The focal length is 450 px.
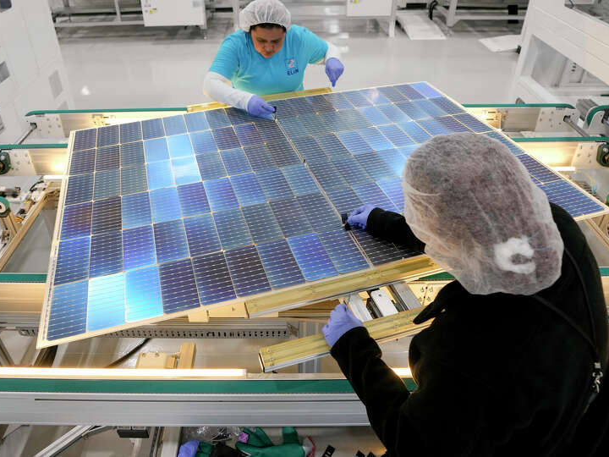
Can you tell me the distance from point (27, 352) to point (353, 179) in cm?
280

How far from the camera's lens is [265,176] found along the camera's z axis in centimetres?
232

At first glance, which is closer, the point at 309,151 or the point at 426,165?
the point at 426,165

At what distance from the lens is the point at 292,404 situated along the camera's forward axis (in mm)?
1694

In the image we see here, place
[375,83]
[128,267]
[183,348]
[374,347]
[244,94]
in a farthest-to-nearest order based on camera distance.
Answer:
[375,83] > [244,94] > [183,348] > [128,267] > [374,347]

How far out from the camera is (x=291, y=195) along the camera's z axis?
218 cm

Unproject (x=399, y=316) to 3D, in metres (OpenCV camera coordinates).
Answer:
(0.36, 0.34, 1.72)

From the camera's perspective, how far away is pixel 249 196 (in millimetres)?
2178

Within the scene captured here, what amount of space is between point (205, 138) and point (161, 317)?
1380mm

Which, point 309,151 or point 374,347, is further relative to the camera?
point 309,151

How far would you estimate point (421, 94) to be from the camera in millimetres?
3131

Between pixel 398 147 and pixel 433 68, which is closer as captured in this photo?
pixel 398 147

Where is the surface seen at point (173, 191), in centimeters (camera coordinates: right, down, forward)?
(-66, -19, 222)

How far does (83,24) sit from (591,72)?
30.8 ft

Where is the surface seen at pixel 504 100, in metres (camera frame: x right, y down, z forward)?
(2.95, -1.90, 6.74)

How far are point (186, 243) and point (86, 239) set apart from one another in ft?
1.51

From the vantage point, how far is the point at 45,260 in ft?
12.6

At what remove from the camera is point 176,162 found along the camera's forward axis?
8.04ft

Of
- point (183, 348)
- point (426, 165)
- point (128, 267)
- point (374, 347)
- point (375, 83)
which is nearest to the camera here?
point (426, 165)

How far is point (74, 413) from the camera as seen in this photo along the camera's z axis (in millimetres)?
1675

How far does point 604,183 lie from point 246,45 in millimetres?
3251

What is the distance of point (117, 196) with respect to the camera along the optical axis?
7.23 ft

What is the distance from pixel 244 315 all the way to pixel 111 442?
171 cm
